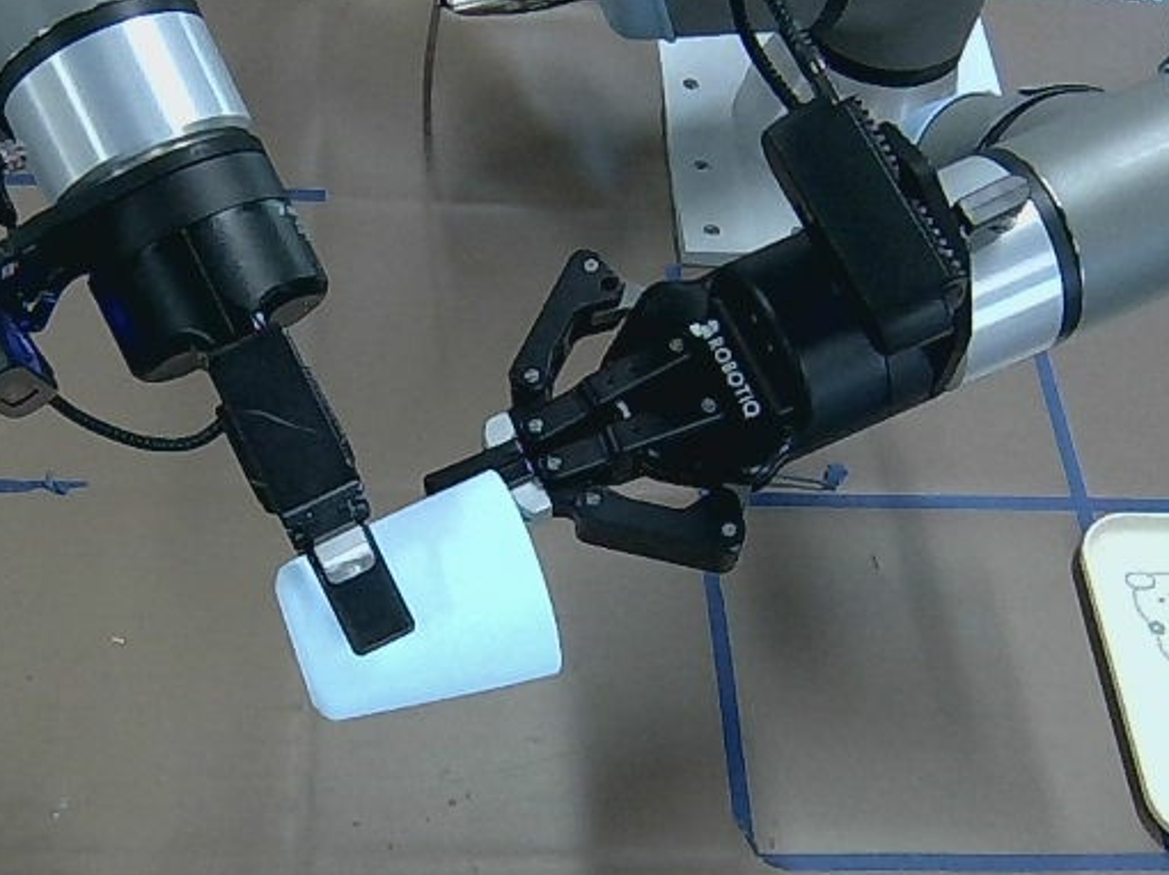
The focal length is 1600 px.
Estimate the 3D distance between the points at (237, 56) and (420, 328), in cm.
28.2
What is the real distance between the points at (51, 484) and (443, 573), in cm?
49.8
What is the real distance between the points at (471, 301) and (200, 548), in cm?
25.4
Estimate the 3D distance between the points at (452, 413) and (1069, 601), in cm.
39.0
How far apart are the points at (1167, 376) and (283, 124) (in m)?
0.621
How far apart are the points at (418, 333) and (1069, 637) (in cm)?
44.4
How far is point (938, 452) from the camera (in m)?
1.010
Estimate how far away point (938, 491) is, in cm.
99.3
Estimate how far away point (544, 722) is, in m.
0.903
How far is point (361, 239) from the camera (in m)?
1.080
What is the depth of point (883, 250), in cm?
49.0
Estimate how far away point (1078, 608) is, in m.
0.953
